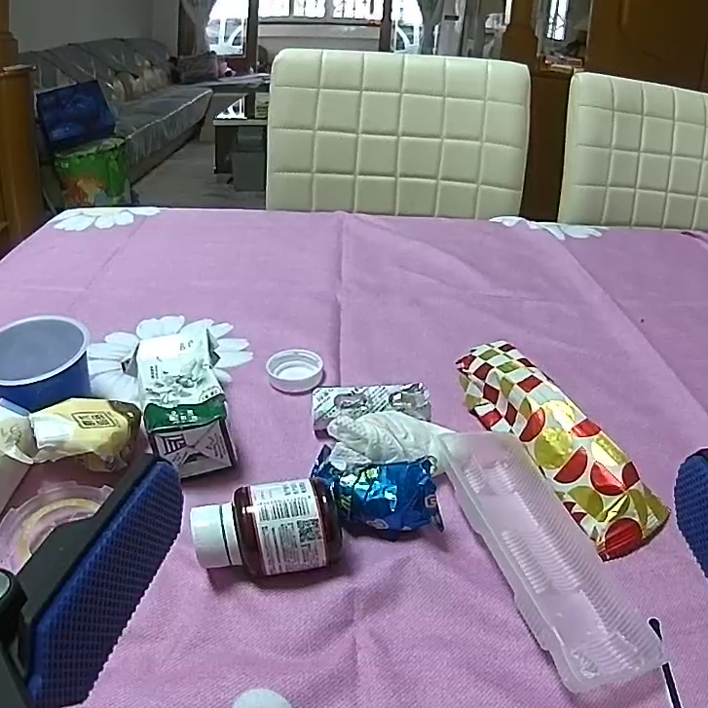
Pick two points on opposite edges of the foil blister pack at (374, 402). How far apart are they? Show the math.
True span ≈ 7.4 cm
Endpoints: (311, 413), (428, 394)
Span in the image = sqrt((428 - 311)^2 + (413 - 394)^2) = 119 px
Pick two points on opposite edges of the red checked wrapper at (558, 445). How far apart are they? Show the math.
True span ≈ 4.2 cm
Endpoints: (537, 465), (589, 418)
Span in the image = sqrt((589 - 537)^2 + (465 - 418)^2) = 70 px
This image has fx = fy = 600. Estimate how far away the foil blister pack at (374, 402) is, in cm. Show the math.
Distance from the camera = focal length * true span / span in the image = 600 * 7.4 / 119 = 37.3 cm
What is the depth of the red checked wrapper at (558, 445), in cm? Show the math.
Distance from the camera = focal length * true span / span in the image = 600 * 4.2 / 70 = 36.0 cm
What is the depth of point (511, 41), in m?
2.051
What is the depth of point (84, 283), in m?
0.527
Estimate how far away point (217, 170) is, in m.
3.457
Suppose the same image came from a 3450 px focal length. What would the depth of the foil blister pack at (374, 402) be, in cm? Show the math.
Distance from the camera = focal length * true span / span in the image = 3450 * 7.4 / 119 = 214.5 cm
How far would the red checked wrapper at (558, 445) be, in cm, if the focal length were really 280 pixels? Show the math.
Distance from the camera = focal length * true span / span in the image = 280 * 4.2 / 70 = 16.8 cm
